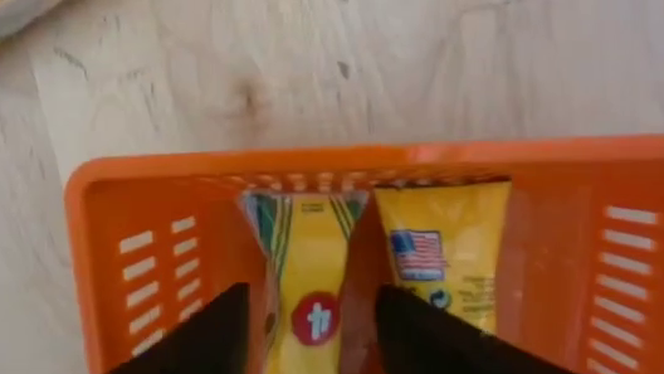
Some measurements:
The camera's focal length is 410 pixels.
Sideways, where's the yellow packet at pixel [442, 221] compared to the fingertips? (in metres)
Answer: Just about 0.027 m right.
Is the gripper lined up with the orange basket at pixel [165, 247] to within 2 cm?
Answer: nope
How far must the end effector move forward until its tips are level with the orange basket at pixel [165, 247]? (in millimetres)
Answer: 8 mm along the approach axis.
